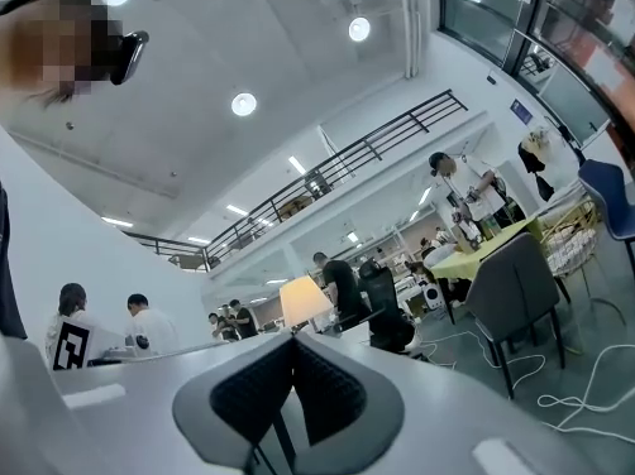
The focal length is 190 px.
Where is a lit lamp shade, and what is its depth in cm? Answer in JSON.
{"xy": [304, 301], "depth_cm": 71.2}
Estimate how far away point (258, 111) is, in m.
4.470
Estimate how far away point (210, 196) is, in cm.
540.3
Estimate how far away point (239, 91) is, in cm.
381.4
